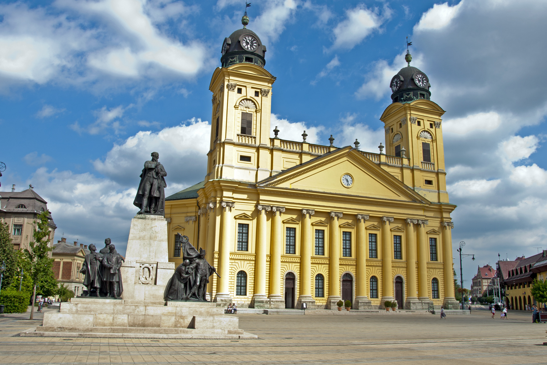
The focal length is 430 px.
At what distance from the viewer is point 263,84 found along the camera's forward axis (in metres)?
44.2

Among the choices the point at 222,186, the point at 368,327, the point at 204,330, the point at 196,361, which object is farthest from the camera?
the point at 222,186

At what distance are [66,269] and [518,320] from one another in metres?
71.9

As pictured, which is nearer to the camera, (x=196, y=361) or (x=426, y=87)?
(x=196, y=361)

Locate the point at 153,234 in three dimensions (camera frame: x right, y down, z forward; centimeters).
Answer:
(-424, 184, 1509)

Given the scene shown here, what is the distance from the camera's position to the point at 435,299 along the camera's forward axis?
4619cm

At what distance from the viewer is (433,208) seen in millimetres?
48281

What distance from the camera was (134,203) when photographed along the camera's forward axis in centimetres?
1565

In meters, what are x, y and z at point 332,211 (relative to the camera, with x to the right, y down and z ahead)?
(5.93, 2.96, 42.78)

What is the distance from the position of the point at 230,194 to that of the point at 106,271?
1015 inches

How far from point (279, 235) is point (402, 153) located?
18.8 m

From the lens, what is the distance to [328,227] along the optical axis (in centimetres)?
4288

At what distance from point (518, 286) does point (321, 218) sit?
57.7 meters

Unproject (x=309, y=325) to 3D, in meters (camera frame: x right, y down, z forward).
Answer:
(2.00, 7.93, 23.53)

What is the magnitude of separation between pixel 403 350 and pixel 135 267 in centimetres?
916

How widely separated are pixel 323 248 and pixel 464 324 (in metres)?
16.2

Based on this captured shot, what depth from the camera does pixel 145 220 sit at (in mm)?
15164

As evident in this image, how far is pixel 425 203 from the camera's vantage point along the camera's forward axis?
47156 mm

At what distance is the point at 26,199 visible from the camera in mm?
62469

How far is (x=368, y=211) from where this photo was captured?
44.6 m

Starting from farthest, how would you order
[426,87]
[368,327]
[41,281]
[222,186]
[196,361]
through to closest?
1. [426,87]
2. [222,186]
3. [41,281]
4. [368,327]
5. [196,361]

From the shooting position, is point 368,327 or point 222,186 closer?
point 368,327

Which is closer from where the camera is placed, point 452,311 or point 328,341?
point 328,341
